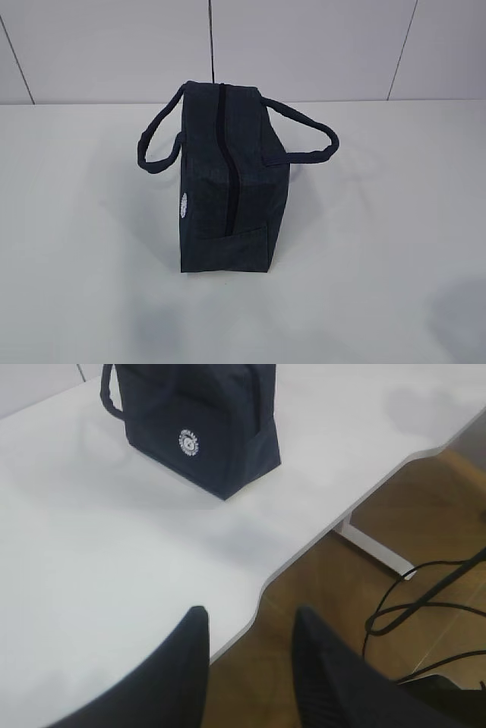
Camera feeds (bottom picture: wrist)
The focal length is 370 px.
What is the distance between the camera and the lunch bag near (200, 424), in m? approx. 0.448 m
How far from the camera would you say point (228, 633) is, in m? approx. 0.400 m
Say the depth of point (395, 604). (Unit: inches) approx. 47.3 in
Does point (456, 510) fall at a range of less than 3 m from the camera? yep
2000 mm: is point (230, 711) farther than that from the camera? nope
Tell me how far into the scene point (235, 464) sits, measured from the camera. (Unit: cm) approx. 47.6 cm
